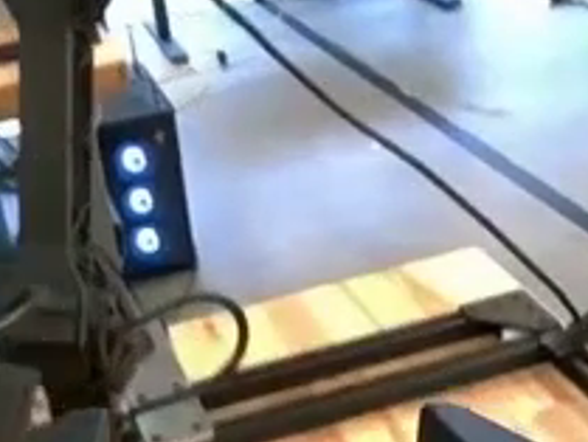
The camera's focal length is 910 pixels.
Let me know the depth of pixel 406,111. 3.66 metres
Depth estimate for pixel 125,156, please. 2.42 metres
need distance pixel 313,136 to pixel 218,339 2.73 metres
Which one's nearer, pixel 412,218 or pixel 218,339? pixel 218,339
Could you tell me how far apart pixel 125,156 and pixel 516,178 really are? 1.30 metres
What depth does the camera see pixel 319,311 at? 0.84 metres
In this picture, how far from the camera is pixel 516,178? 3.04 metres
